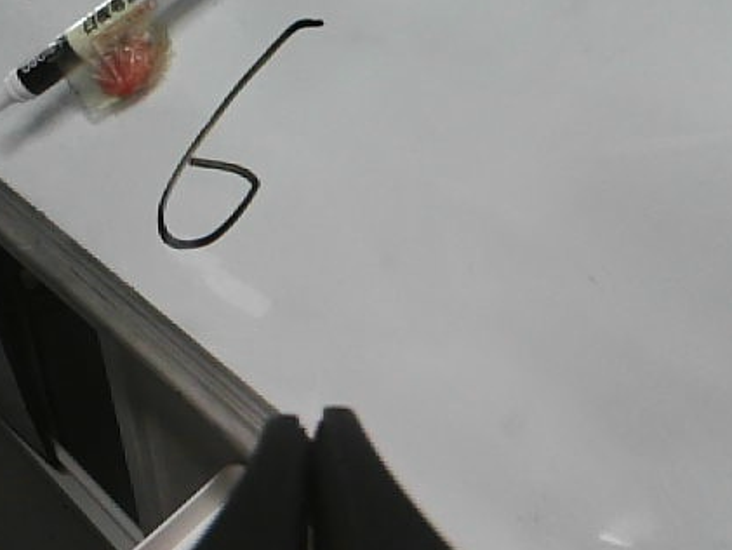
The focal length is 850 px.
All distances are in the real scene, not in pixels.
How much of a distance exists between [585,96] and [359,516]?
8.78 inches

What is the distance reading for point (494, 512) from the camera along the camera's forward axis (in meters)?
0.269

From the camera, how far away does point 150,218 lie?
1.131ft

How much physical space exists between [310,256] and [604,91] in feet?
0.377

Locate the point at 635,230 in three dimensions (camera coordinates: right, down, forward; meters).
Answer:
(0.082, -0.014, 0.266)

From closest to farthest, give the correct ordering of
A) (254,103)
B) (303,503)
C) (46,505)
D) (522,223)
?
(303,503) → (522,223) → (254,103) → (46,505)

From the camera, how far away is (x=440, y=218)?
0.293 metres

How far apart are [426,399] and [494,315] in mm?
36

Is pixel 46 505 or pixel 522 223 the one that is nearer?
pixel 522 223

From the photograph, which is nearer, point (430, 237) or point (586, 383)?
point (586, 383)

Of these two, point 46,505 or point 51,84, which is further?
point 46,505

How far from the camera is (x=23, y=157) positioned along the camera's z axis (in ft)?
1.252

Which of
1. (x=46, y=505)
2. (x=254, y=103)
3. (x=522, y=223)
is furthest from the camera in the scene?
(x=46, y=505)

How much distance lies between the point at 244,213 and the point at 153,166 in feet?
0.171

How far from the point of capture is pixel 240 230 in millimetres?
326

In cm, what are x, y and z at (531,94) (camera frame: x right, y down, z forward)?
(5.5, -6.0, 28.7)

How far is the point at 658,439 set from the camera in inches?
10.00

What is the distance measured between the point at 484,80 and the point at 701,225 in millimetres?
86

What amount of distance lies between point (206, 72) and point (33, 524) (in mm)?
1024

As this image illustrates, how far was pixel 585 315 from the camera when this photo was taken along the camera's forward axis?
0.268 metres

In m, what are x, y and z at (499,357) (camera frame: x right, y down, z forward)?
(0.043, 0.026, 0.277)

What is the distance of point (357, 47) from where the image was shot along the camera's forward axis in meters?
0.319

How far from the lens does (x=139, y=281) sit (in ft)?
1.115
